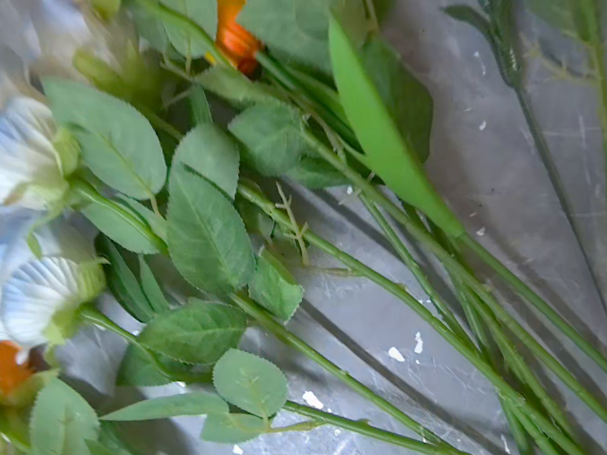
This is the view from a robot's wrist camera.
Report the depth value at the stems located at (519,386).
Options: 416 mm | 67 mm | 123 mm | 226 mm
226 mm
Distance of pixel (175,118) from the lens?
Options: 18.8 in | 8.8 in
8.8 in
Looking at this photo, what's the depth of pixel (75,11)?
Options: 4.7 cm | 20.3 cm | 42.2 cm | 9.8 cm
20.3 cm
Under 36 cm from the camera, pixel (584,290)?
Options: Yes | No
Yes
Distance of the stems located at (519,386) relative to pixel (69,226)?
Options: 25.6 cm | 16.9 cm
25.6 cm
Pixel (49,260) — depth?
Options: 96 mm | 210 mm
210 mm
